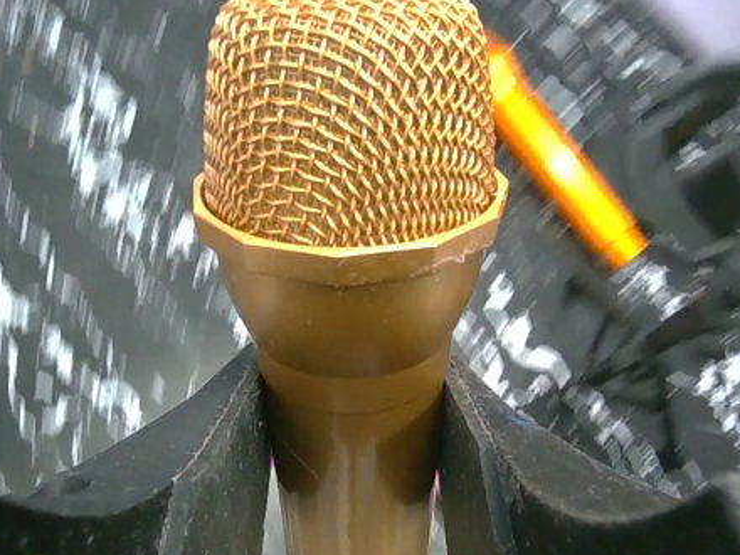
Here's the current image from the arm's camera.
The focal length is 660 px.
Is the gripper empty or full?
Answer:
full, gripping an object
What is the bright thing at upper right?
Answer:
a shiny orange cylinder
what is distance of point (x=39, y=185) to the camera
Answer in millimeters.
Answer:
472
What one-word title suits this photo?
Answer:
Microphone
